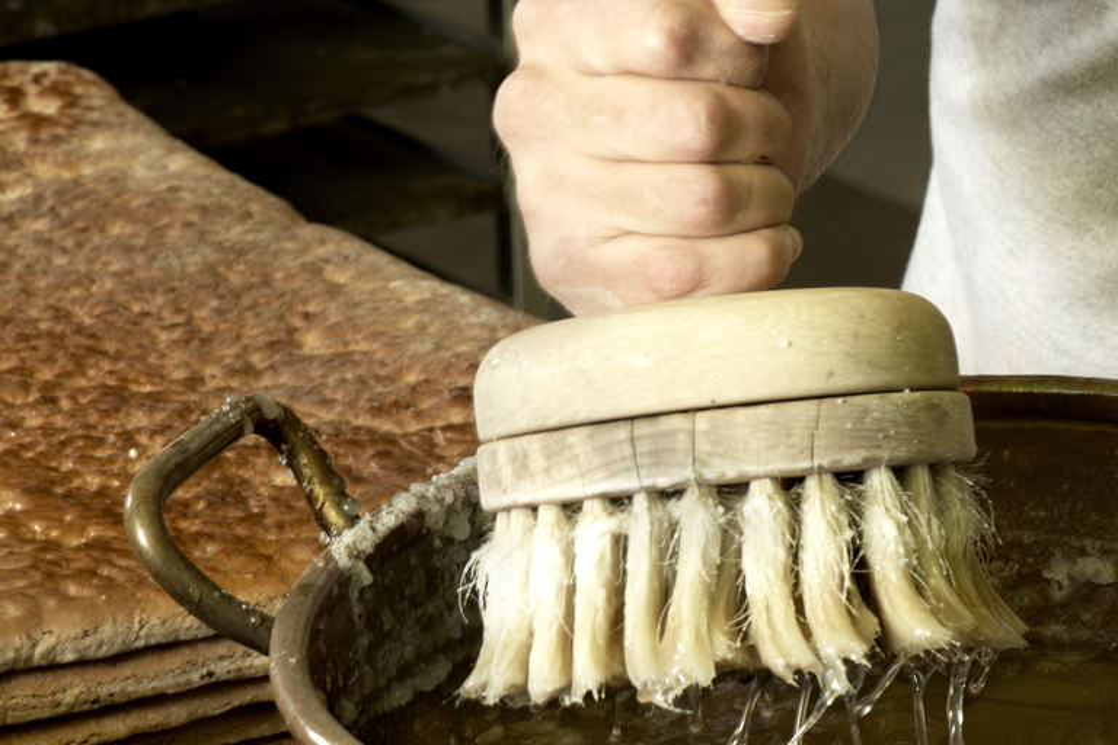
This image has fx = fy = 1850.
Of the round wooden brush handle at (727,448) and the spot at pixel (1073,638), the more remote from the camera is the spot at pixel (1073,638).
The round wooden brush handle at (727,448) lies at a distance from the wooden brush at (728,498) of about 0.030 m.
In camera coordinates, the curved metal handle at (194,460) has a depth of 0.553 m.
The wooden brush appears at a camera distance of 0.532 m.
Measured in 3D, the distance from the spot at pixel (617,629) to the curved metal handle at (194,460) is 0.136 m.
